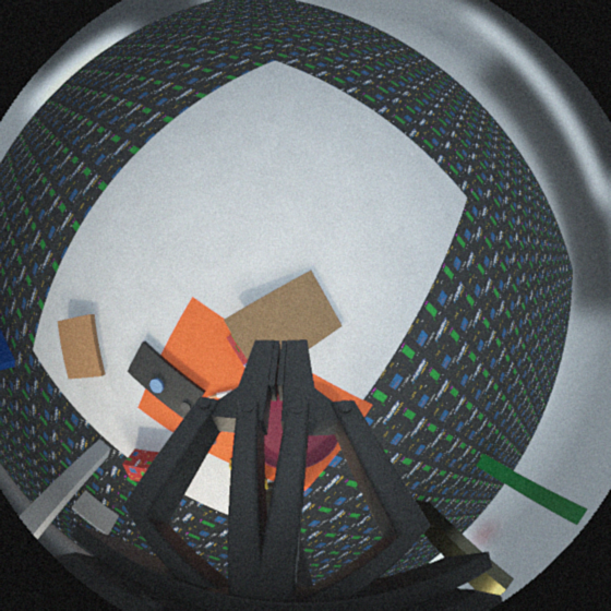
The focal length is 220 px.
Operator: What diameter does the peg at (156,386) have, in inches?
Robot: 1.1
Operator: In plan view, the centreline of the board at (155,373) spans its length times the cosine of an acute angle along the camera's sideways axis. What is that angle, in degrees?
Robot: 37
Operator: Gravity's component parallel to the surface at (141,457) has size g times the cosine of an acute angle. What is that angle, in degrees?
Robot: 0
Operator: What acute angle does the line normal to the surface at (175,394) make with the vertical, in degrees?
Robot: 0
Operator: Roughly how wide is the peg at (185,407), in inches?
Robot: 0.8
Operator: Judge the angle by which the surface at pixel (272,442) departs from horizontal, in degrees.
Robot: 1
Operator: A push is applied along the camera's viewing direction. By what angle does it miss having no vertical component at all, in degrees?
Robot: 79
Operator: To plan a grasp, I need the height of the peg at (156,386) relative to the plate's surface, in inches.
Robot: 0.4
